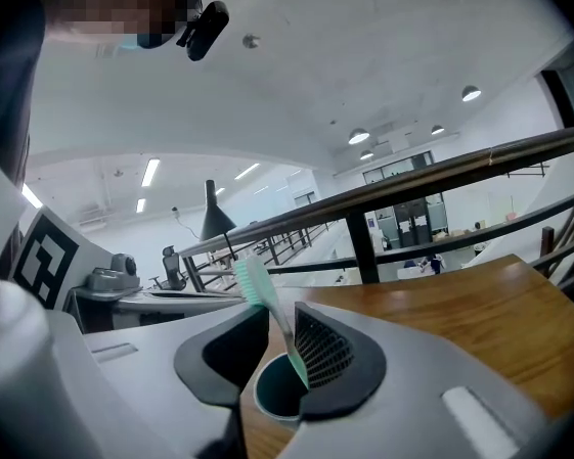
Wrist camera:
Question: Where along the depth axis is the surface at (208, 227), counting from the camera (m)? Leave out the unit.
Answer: 0.48

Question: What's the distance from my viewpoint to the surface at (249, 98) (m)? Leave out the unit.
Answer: 2.18

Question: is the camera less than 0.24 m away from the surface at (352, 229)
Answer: no

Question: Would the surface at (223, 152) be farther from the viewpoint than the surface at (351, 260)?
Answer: yes

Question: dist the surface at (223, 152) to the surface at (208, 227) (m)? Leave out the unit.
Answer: 1.99

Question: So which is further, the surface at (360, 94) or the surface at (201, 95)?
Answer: surface at (360, 94)

